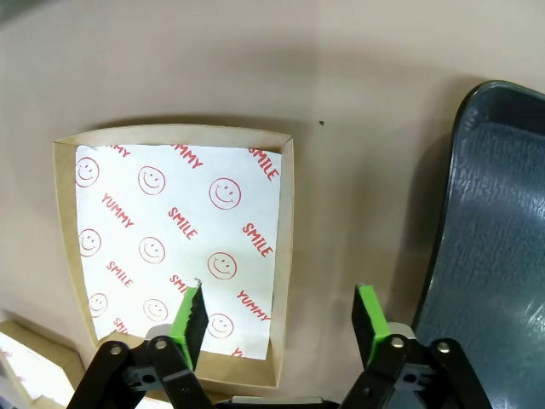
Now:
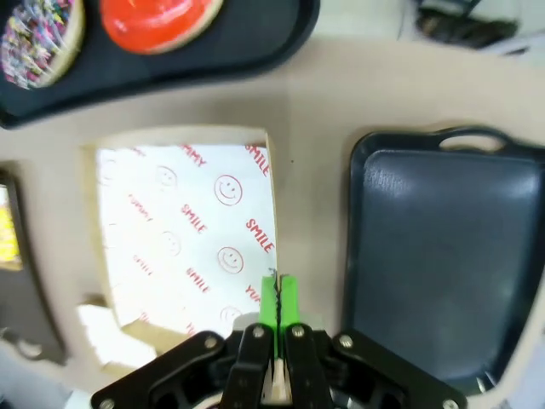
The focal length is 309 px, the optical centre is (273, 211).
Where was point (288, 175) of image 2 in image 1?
[314, 150]
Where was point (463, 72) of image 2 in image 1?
out of view
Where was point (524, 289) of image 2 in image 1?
out of view
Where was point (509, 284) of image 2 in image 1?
out of view
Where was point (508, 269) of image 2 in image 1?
out of view
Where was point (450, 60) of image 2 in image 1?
out of view
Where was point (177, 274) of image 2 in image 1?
moved
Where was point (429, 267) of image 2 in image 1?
[519, 328]
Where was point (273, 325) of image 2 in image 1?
on the gripper
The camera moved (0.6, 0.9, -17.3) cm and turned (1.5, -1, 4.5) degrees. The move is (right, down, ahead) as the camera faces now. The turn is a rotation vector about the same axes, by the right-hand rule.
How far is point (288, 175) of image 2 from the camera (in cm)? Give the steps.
Match in image 1: (314, 150)
Lens distortion: small
Without the rotation = (314, 150) rotated by (-1.5, 1, -4.5) degrees = (315, 155)
Disparity in x = 315 - 288 = 27 px
Pixels from centre = 315 - 273 = 42 px
Depth = (focal length * move right - pixels from centre * move ahead) / disparity = (309 * 0.6 - 42 * (-17.3)) / 27 = (185.4 - (-726.6)) / 27 = 912 / 27 = 33.8 cm
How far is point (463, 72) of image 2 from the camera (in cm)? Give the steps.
Match in image 1: out of view, so can't triangulate
Depth by eye ≈ 27.6 cm
